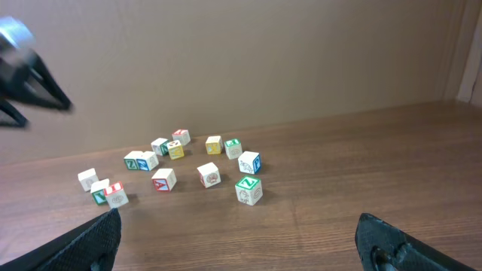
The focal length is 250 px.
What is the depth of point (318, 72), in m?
0.58
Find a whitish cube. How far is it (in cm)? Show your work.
Position in the image: (164, 180)
Endpoints: (152, 180), (176, 180)
Span in the image = 176 − 152 = 24 px
Actual span ≈ 4.2 cm
Distance = focal length × actual span ÷ span in the image = 250 × 4.2 ÷ 24 = 43.8 cm
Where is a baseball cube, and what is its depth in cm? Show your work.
Position in the image: (248, 185)
Endpoints: (246, 175), (251, 204)
Span in the image = √((251 − 246)² + (204 − 175)²) = 29 px
Actual span ≈ 4.5 cm
Distance = focal length × actual span ÷ span in the image = 250 × 4.5 ÷ 29 = 38.8 cm
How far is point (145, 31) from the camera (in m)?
0.54
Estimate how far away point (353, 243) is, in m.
0.29
